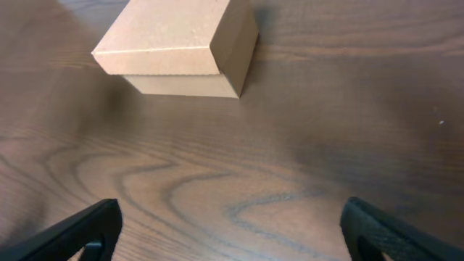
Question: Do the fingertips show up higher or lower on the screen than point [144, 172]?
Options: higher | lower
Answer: lower

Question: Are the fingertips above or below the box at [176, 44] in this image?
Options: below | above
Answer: below

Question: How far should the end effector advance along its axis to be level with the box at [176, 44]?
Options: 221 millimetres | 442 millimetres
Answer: 221 millimetres

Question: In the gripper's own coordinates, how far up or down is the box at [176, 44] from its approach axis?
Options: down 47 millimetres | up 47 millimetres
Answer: up 47 millimetres

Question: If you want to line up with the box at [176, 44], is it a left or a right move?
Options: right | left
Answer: left

